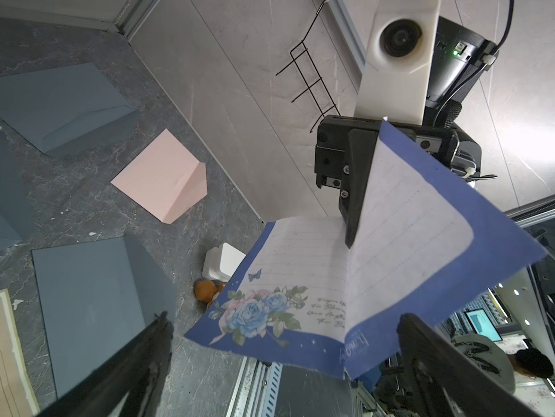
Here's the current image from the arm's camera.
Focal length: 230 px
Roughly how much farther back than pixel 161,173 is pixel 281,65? 3.7 inches
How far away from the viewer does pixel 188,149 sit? 24.9 inches
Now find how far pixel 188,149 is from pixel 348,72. 18.3 inches
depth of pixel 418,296 3.9 inches
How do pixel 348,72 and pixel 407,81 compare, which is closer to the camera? pixel 407,81
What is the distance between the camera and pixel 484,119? 22.4 inches
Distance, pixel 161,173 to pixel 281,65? 16.1 inches
